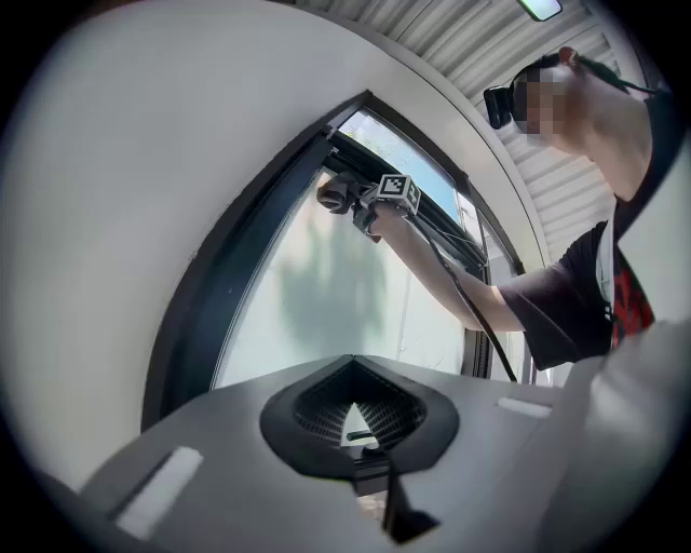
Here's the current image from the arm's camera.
pixel (199, 229) or pixel (226, 253) farther away - pixel (226, 253)
camera proximity pixel (461, 198) vs pixel (303, 354) - pixel (303, 354)
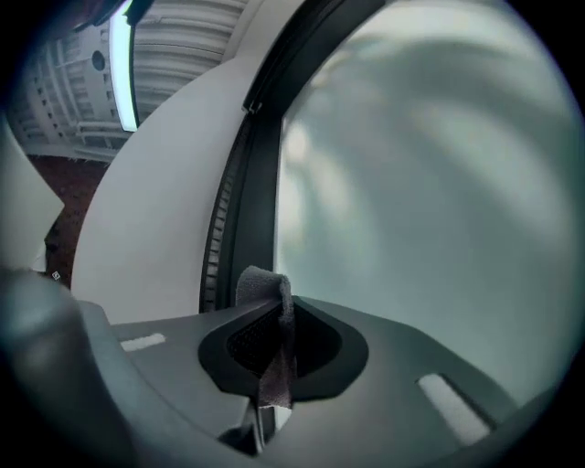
pixel (333, 274) or pixel (374, 307) farther away - pixel (333, 274)
camera proximity pixel (239, 208) vs pixel (221, 138) - pixel (239, 208)
